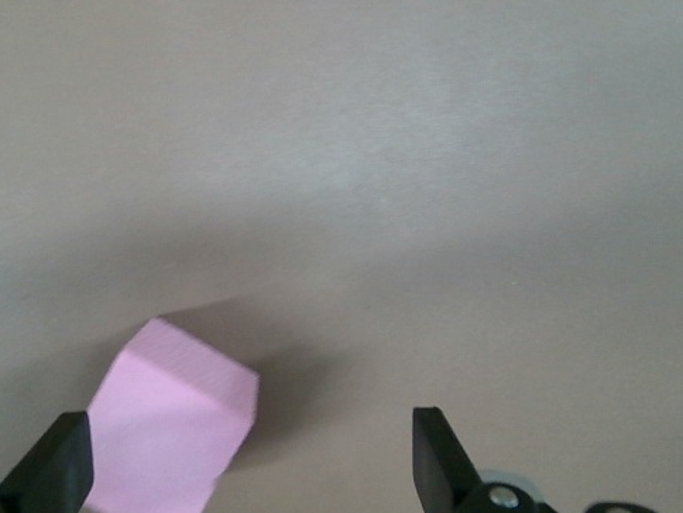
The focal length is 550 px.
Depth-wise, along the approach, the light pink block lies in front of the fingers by 51 millimetres.
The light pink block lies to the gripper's left.
